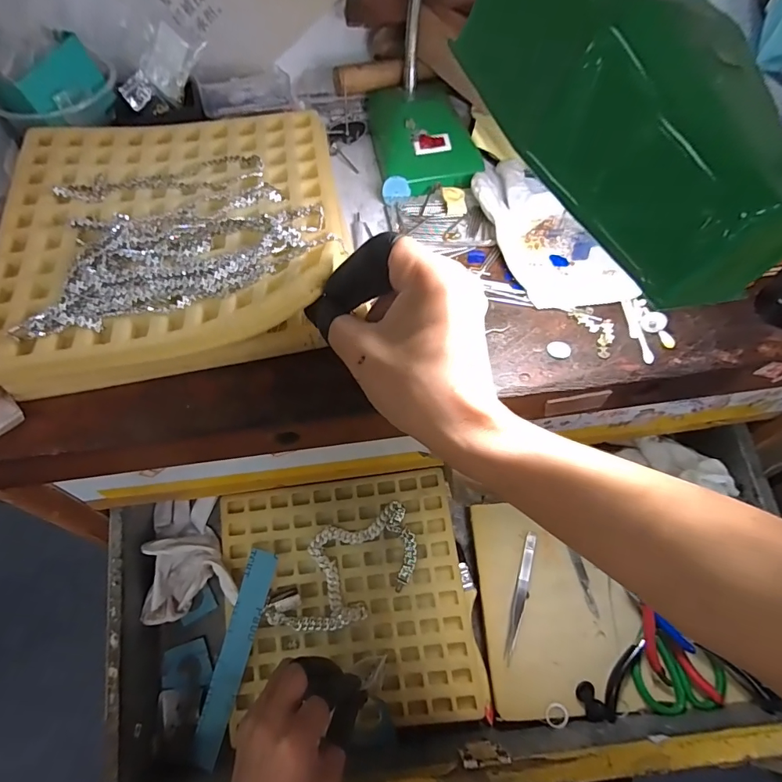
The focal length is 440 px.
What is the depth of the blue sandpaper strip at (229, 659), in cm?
45.2
